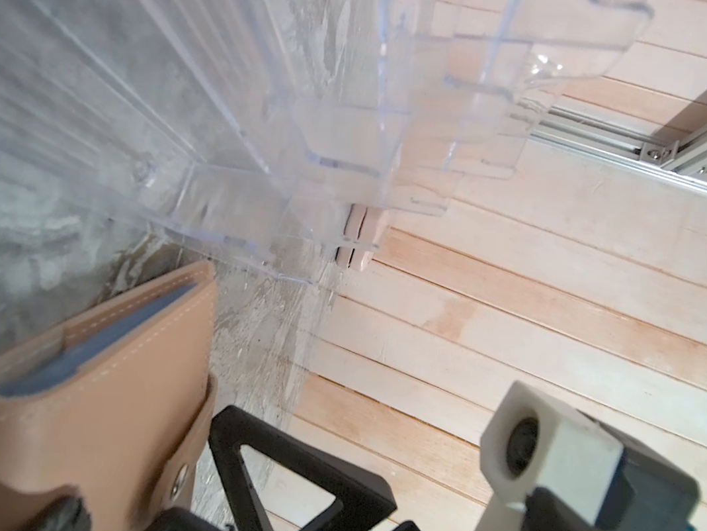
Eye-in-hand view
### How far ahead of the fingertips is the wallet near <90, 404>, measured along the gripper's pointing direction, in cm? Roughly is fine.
1 cm

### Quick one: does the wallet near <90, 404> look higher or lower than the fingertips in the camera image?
higher

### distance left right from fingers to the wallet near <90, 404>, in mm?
left by 45 mm

